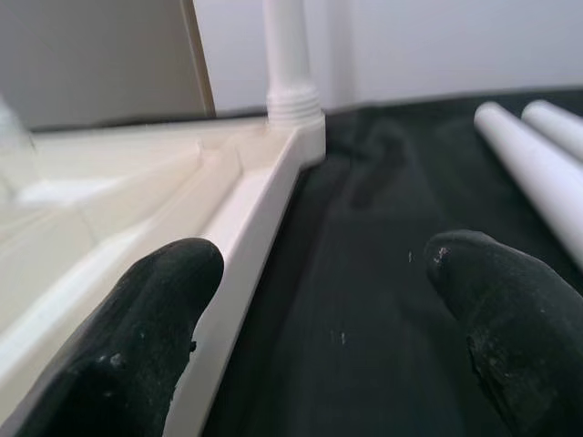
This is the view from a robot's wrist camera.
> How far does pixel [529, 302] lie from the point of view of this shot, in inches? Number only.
2.6
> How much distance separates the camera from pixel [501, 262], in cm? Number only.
7.3
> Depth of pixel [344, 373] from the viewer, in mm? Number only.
138
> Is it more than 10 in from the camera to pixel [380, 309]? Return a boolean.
False
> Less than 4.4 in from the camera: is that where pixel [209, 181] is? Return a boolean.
False
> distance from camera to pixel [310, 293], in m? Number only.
0.183
